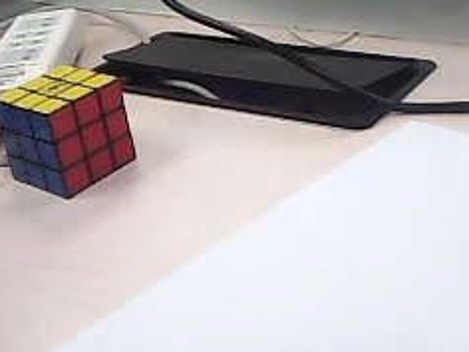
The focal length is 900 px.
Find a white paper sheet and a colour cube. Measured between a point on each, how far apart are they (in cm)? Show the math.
White paper sheet: pixel (410, 347), depth ≈ 38.2 cm
Colour cube: pixel (62, 122), depth ≈ 53.6 cm
Gap across the image ≈ 19.7 cm
Depth gap = 53.6 − 38.2 = 15.4 cm
Distance = √(gap across the image² + depth gap²) = √(19.7² + 15.4²) = 25.0 cm
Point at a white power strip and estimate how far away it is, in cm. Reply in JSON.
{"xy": [40, 42], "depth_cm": 70.5}
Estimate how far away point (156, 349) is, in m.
0.408
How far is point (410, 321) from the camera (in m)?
0.398
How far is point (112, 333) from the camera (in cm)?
42.2
